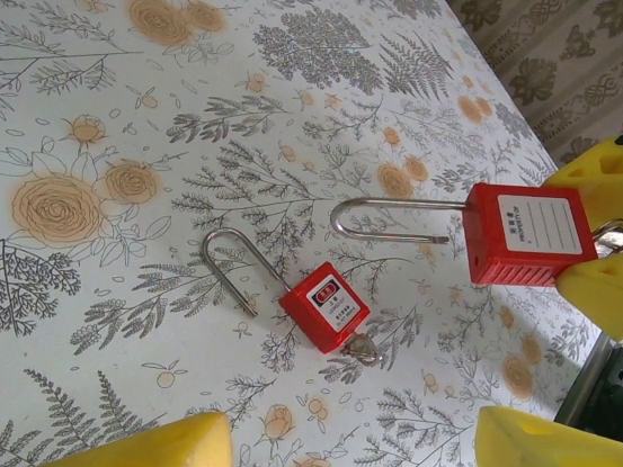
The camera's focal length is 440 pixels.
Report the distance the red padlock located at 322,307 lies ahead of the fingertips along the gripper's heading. 16.2 centimetres
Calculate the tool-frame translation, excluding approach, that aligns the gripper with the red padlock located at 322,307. 1.7 centimetres to the left and 6.6 centimetres down
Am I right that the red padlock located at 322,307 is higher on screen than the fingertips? yes
